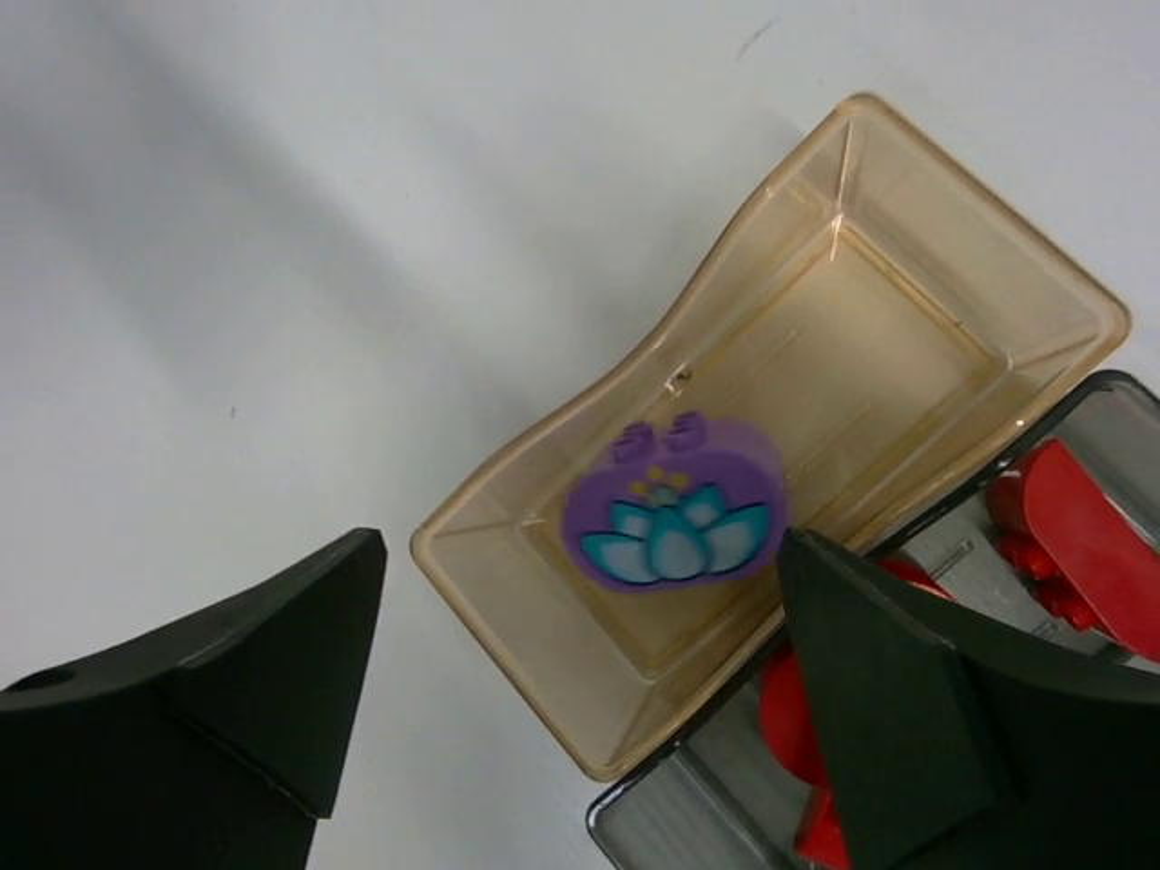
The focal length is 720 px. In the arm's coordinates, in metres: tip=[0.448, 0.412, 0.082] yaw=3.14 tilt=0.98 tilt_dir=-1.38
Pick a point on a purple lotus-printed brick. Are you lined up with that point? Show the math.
Purple lotus-printed brick: at (678, 508)
Where the gripper would land if it went straight down: (627, 538)
Error right in the image ≈ 0.014 m
Error up in the image ≈ 0.008 m
Image right, in the arm's axes = (cos(yaw), sin(yaw)) = (cos(3.14), sin(3.14)) = (-1.000, 0.002)
Image up, in the arm's axes = (-sin(yaw), cos(yaw)) = (-0.002, -1.000)
Move = error right · image right + error up · image up = 0.014 · (-1.000, 0.002) + 0.008 · (-0.002, -1.000) = (-0.014, -0.008) m
New position = tip + move = (0.448, 0.412) + (-0.014, -0.008) = (0.434, 0.404) m
Distance to move = √((-0.014)² + (-0.008)²) = 0.016 m
Lined up (within 0.02 m)? 0.016 < 0.02, so yes
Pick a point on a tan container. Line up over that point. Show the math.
Tan container: at (876, 312)
Where the gripper would land if it went straight down: (627, 538)
Error right in the image ≈ 0.071 m
Error up in the image ≈ 0.068 m
Image right, in the arm's axes = (cos(yaw), sin(yaw)) = (cos(3.14), sin(3.14)) = (-1.000, 0.002)
Image up, in the arm's axes = (-sin(yaw), cos(yaw)) = (-0.002, -1.000)
Move = error right · image right + error up · image up = 0.071 · (-1.000, 0.002) + 0.068 · (-0.002, -1.000) = (-0.071, -0.068) m
New position = tip + move = (0.448, 0.412) + (-0.071, -0.068) = (0.377, 0.344) m
Distance to move = √((-0.071)² + (-0.068)²) = 0.098 m
Lined up before moving (within 0.02 m)? 0.098 ≥ 0.02, so no
